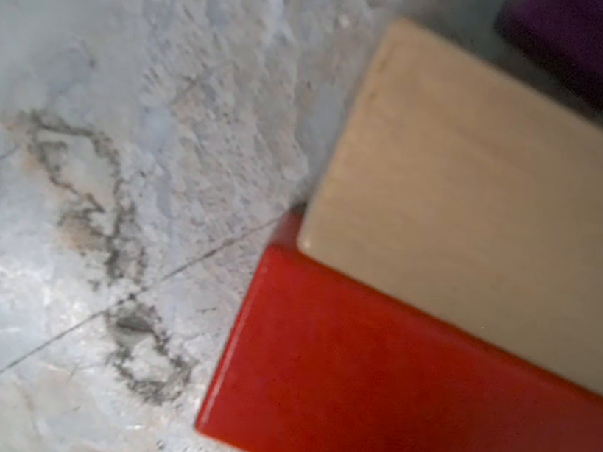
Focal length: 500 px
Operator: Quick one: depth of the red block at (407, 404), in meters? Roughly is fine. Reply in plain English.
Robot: From the viewpoint of this photo, the red block at (407, 404) is 0.08 m away.
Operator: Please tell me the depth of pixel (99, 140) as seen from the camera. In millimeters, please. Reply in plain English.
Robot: Pixel (99, 140) has a depth from the camera of 93 mm.
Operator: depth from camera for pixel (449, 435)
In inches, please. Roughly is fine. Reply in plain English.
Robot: Pixel (449, 435) appears at a camera distance of 3 in.
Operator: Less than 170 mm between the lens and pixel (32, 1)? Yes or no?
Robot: yes
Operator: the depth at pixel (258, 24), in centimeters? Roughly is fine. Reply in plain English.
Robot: Pixel (258, 24) is at a depth of 9 cm.
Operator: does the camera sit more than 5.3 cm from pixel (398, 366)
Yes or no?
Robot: yes
